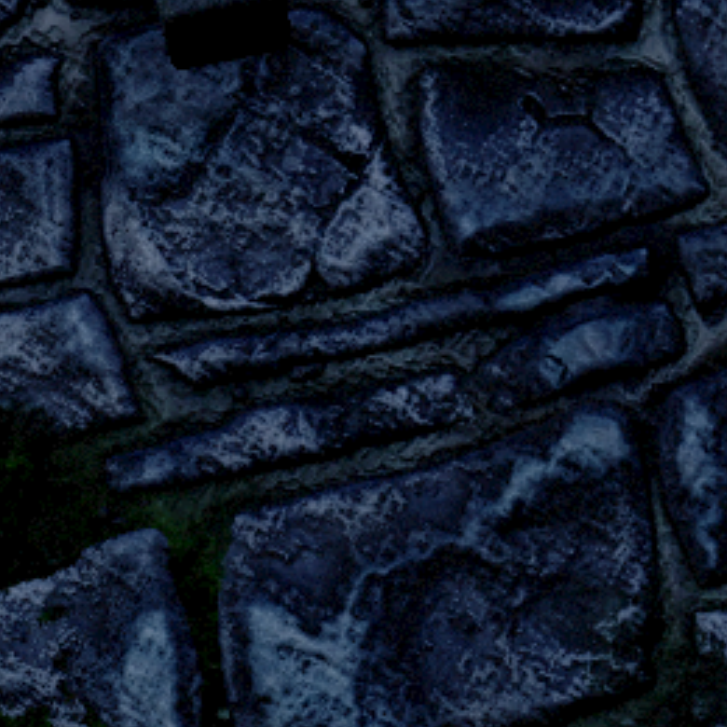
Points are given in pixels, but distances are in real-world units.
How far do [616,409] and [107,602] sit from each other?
1.45 metres

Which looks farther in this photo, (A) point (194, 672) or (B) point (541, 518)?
(B) point (541, 518)

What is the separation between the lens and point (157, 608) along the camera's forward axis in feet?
7.35

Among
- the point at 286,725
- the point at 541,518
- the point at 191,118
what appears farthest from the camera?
the point at 191,118

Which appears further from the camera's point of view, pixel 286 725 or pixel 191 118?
pixel 191 118

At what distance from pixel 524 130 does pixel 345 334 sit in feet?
2.51

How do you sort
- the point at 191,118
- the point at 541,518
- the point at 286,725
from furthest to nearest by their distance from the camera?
the point at 191,118 → the point at 541,518 → the point at 286,725

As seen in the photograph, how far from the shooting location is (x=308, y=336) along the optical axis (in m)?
2.43

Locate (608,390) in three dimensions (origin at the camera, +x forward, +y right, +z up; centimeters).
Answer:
(247, 68, -9)

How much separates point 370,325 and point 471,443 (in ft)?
1.36

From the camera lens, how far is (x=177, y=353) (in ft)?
7.83

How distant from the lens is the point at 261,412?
237 centimetres

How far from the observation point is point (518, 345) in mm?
2472

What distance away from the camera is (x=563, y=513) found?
238 cm

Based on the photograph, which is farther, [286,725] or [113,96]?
[113,96]

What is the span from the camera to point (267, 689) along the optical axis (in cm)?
222

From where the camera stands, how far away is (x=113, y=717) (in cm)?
217

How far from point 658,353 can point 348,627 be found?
1.14m

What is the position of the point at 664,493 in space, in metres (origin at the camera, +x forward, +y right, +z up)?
(2.42, 0.83, -0.37)

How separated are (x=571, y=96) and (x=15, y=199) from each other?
1.52 metres

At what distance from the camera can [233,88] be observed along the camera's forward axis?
2.56 metres

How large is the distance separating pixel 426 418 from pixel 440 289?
35cm

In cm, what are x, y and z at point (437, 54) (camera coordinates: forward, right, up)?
(263, 21, 82)
